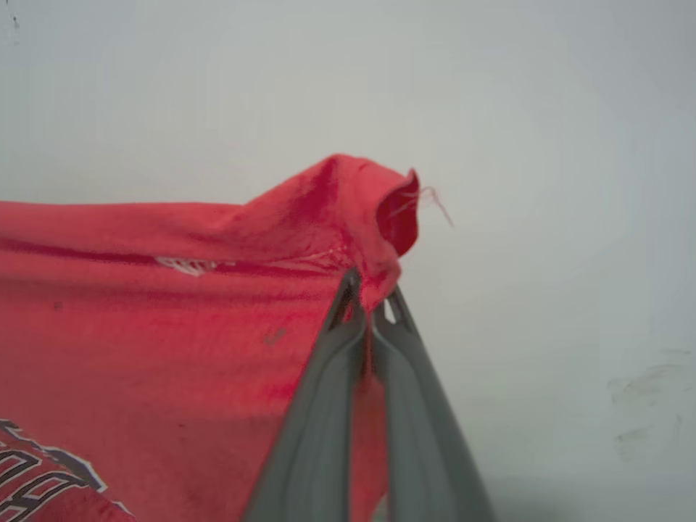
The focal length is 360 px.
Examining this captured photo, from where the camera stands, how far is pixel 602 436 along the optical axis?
457 mm

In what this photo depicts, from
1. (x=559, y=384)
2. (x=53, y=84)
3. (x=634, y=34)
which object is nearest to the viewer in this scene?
(x=634, y=34)

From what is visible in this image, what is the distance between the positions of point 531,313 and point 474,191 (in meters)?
0.161

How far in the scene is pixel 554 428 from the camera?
45.9cm

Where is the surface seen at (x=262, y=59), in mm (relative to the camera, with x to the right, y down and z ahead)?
(-80, -190, 332)

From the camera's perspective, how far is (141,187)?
375 mm

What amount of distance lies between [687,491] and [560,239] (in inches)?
19.52

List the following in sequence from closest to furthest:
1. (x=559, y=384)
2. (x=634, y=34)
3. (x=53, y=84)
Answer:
(x=634, y=34)
(x=53, y=84)
(x=559, y=384)

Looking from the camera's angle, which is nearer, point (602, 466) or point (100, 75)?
point (100, 75)

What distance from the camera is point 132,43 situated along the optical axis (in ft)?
1.089

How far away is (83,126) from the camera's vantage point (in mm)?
361

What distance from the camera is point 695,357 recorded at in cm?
39.1

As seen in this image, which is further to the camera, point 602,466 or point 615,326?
point 602,466

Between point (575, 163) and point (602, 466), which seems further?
point (602, 466)

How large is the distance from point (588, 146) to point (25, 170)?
1.905 feet

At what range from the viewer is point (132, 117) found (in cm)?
35.3

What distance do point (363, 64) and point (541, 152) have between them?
189mm

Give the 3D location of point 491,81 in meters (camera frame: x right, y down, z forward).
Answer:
(0.134, -0.168, 0.319)

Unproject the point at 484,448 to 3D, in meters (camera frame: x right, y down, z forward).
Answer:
(0.192, 0.263, 0.485)

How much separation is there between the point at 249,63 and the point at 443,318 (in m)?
0.333

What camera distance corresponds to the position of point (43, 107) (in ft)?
1.189

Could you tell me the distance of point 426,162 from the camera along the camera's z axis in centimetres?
33.8

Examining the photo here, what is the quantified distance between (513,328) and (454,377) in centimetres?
9.7
